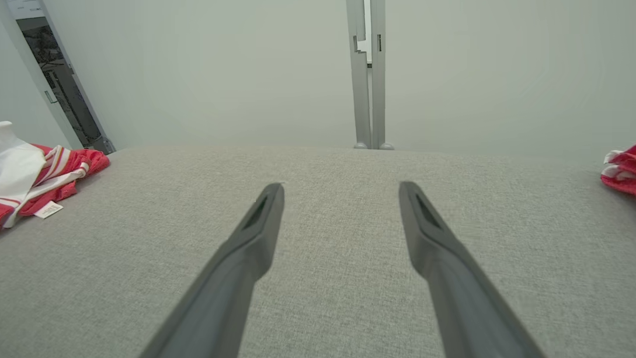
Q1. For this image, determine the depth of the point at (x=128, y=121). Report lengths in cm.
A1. Maybe 103.0 cm.

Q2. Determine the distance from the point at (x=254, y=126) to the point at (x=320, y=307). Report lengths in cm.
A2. It's about 71.0 cm.

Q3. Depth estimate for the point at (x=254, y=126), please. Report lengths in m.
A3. Its depth is about 0.854 m.

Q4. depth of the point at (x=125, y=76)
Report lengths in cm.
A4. Depth: 92.3 cm.

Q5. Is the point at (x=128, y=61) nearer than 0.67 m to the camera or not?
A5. no

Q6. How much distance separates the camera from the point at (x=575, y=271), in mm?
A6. Around 210 mm.

